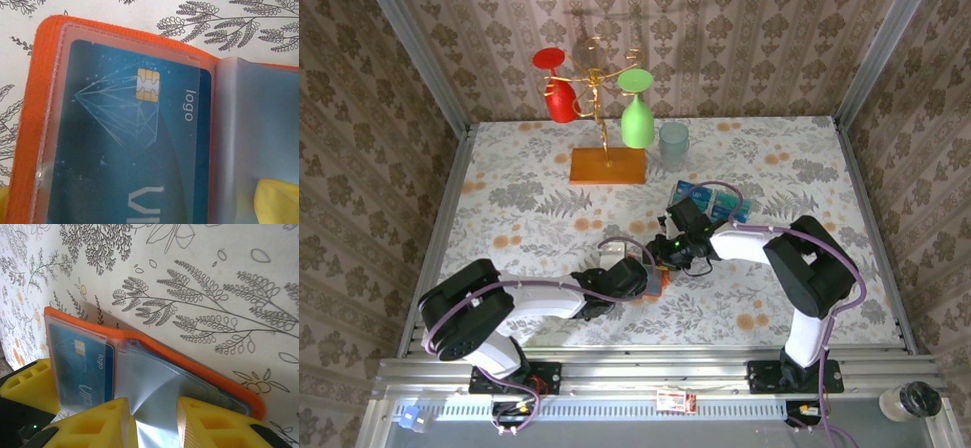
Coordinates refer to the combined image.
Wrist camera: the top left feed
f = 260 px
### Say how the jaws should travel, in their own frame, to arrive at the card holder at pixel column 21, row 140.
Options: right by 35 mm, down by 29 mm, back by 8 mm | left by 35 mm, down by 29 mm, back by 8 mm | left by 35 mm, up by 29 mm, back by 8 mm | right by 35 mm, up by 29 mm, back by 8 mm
left by 35 mm, up by 29 mm, back by 8 mm

